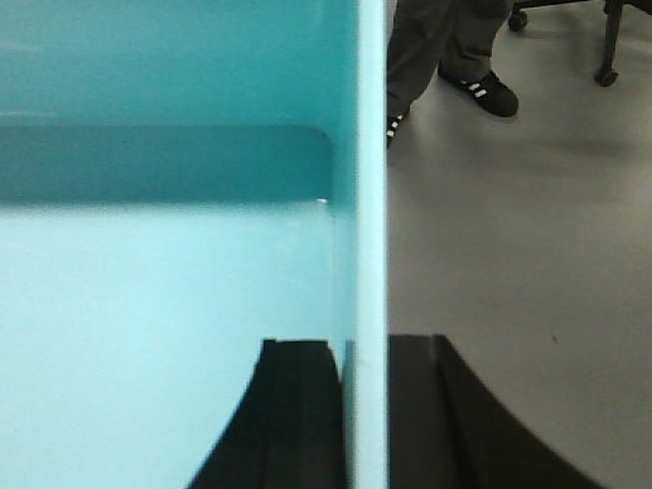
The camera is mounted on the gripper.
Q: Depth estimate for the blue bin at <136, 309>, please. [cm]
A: 20 cm
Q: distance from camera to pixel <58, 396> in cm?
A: 19 cm
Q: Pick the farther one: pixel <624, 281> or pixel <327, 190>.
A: pixel <624, 281>
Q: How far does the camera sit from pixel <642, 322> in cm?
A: 134 cm
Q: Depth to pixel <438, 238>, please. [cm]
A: 147 cm
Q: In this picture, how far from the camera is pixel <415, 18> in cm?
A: 141 cm
